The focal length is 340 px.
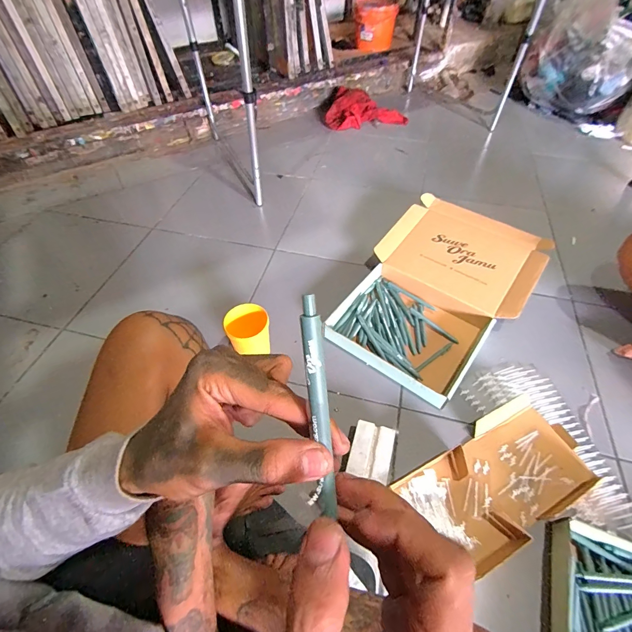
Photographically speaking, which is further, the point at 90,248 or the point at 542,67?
the point at 542,67

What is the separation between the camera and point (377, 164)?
49.24 inches

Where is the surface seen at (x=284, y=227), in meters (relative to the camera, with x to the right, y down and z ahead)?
(-0.098, -0.271, 1.032)

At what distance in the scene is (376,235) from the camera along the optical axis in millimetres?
969

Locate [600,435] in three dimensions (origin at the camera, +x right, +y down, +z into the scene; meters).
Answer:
(0.546, 0.229, 0.644)

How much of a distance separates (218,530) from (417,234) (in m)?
0.795

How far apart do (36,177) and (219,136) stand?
66.3 cm

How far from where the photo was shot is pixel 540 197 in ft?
4.211

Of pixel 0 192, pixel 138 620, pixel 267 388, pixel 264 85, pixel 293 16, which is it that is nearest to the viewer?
pixel 267 388

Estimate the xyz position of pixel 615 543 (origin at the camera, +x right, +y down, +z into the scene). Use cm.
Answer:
(46.5, 35.3, 52.1)

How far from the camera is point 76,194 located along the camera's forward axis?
44.65 inches

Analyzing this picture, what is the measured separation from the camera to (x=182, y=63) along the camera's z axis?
1.539 meters

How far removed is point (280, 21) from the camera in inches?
51.71

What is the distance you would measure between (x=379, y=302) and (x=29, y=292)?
2.934 feet

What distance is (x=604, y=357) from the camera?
755 mm

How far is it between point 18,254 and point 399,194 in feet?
3.783

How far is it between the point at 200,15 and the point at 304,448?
2.242 meters

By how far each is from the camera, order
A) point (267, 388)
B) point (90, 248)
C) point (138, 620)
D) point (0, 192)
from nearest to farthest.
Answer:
point (267, 388)
point (138, 620)
point (90, 248)
point (0, 192)

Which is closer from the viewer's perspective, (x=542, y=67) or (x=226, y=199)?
(x=226, y=199)

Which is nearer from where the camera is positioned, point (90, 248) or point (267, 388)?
point (267, 388)

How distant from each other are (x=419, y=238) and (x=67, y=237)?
1.029m

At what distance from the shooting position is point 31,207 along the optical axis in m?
1.073

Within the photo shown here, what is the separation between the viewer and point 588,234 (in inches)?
40.99
